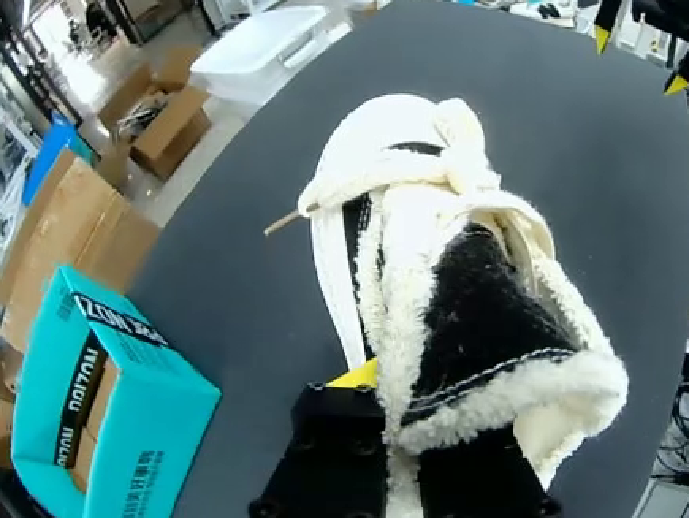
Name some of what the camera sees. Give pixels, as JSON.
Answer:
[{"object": "shoebox", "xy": [103, 407]}, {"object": "shoe", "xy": [450, 259]}]

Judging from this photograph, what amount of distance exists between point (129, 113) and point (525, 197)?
228.1 centimetres

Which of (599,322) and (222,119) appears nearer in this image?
(599,322)

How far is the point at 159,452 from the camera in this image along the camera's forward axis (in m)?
0.26

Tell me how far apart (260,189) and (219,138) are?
1.55 meters

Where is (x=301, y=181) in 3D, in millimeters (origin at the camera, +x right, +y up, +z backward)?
(-57, 99, -425)

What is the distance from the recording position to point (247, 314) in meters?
0.37

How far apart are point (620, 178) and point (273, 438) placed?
0.50 meters

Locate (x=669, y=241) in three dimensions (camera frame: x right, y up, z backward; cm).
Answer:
(37.3, 1.2, -25.3)

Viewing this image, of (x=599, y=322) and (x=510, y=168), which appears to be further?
(x=510, y=168)

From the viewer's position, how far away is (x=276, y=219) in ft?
1.35

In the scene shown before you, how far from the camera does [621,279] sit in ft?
0.86

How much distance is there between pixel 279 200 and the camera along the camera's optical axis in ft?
1.39

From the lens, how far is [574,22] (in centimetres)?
75.2

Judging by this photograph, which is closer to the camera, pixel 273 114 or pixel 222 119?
pixel 273 114

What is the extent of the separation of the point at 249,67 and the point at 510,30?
1.954 feet

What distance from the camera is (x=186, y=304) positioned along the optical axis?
0.40 m

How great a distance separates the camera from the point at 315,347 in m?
0.33
